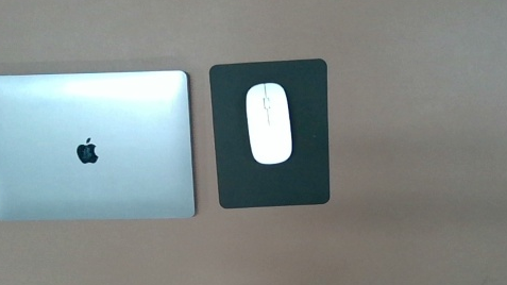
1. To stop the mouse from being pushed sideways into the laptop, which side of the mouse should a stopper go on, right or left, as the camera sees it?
left
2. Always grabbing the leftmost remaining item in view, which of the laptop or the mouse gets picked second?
the mouse
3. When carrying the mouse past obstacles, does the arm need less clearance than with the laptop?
yes
